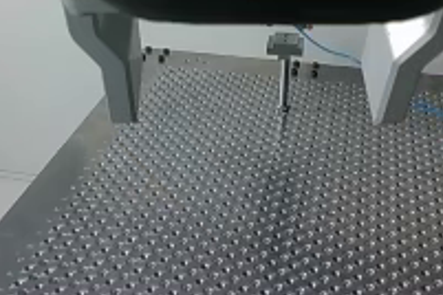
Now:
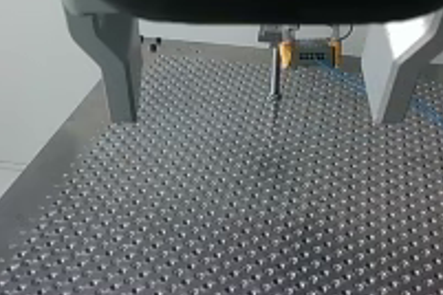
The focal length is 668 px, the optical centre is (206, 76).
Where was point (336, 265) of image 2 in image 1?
[346, 280]
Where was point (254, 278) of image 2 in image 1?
[263, 293]
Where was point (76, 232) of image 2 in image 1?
[83, 245]
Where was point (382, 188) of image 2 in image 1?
[392, 201]
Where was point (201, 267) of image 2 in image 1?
[210, 282]
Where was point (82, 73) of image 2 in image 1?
[89, 84]
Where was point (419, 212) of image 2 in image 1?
[430, 227]
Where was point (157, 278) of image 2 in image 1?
[166, 293]
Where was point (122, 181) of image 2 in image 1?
[130, 194]
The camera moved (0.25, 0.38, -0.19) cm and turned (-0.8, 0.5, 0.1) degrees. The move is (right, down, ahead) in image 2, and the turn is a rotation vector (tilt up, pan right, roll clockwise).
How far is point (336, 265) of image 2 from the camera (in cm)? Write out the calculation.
Same point in image 1: (346, 280)
Lens distortion: small
Corrected for the turn = (346, 280) rotated by (0.8, -0.5, -0.1) degrees = (340, 269)
Shift in x = 340 − 336 = 4 px, too small to triangulate
Estimated depth ≈ 62.1 cm
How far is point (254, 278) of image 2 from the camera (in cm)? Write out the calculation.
Same point in image 1: (263, 293)
Lens distortion: small
Corrected for the turn = (263, 293) rotated by (0.8, -0.5, -0.1) degrees = (257, 282)
Shift in y = 282 − 278 = 4 px, too small to triangulate
Estimated depth ≈ 60.5 cm
